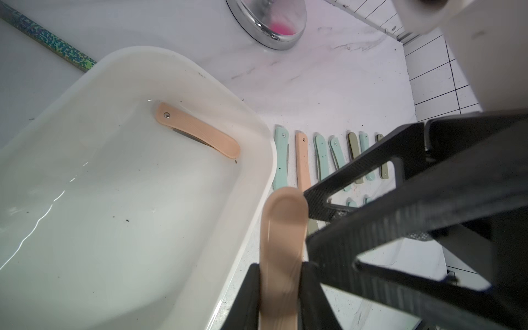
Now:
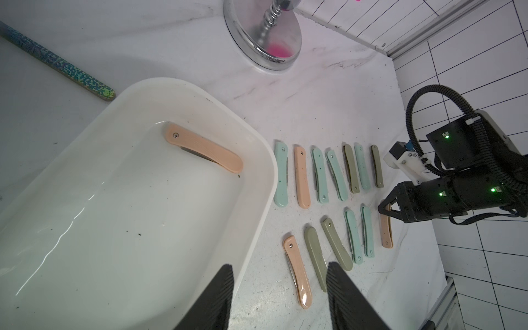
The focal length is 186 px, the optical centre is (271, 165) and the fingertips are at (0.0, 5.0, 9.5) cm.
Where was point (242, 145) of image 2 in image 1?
[239, 128]
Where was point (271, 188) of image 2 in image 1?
[269, 174]
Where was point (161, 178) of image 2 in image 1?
[150, 161]
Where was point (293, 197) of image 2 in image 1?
[294, 186]
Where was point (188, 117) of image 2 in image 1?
[180, 95]
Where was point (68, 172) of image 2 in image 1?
[42, 150]
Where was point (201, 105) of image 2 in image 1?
[193, 81]
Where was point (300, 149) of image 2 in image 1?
[302, 136]
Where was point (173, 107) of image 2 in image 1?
[162, 83]
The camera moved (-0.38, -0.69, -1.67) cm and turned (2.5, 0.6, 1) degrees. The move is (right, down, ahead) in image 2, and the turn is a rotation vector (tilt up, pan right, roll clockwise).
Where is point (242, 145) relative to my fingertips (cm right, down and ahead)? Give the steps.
Match in image 1: (239, 128)
Lens distortion: small
Corrected for the turn = (239, 128) rotated by (-2.5, -0.6, -1) degrees = (237, 137)
Disparity in y = 137 − 145 = -8 px, too small to triangulate
Depth ≈ 24.6 cm
Right of the camera ≈ -3.9 cm
Down from the camera ≈ -2.5 cm
Offset = (right, down, depth) − fingertips = (-3.9, -2.5, 24.6) − (0.0, 5.0, 9.5) = (-3.9, -7.5, 15.1) cm
If I closed now, would that point be between the fingertips? no
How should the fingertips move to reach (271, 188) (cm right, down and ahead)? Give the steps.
Match in image 1: (269, 174)
Lens distortion: small
Corrected for the turn = (269, 174) rotated by (-2.5, -0.6, -1) degrees = (267, 182)
Disparity in y = 182 − 188 = -6 px, too small to triangulate
Depth ≈ 21.3 cm
Right of the camera ≈ -0.1 cm
Down from the camera ≈ 2.5 cm
Offset = (right, down, depth) − fingertips = (-0.1, 2.5, 21.3) − (0.0, 5.0, 9.5) = (-0.1, -2.5, 11.8) cm
If I closed now, would that point be between the fingertips? no
